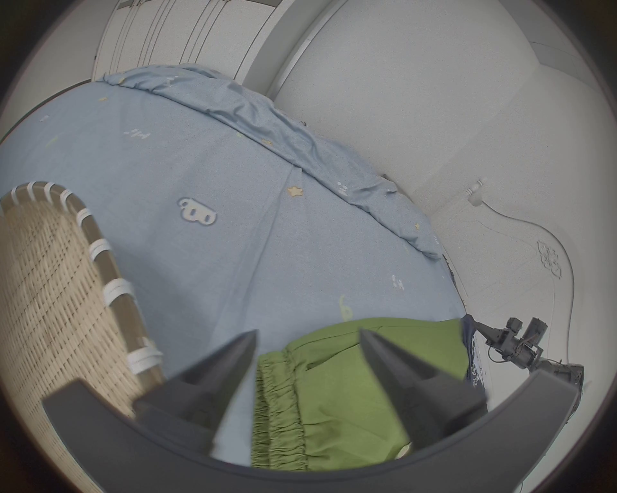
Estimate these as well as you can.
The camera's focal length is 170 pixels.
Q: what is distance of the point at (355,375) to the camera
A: 14.6 cm
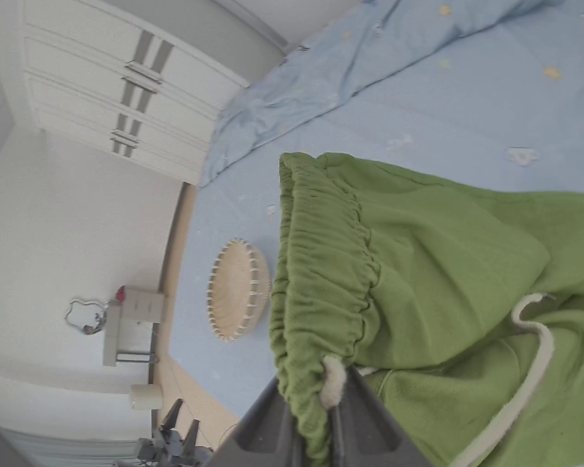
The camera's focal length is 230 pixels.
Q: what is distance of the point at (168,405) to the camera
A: 239.1 cm
